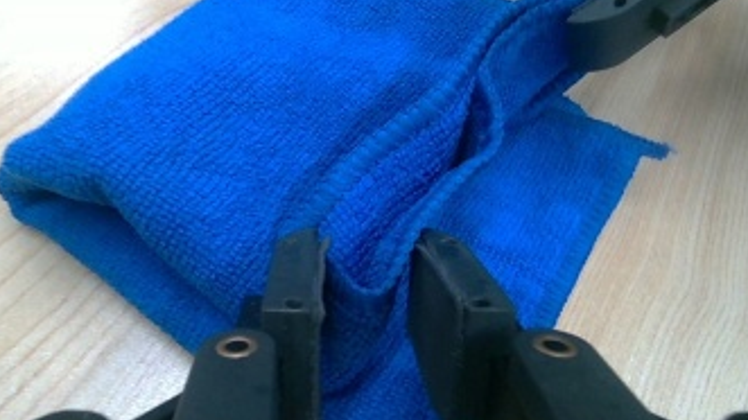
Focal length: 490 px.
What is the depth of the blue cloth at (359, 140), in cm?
14.3
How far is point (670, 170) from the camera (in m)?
0.18
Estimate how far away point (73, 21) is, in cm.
18.2
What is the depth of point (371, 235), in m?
0.11
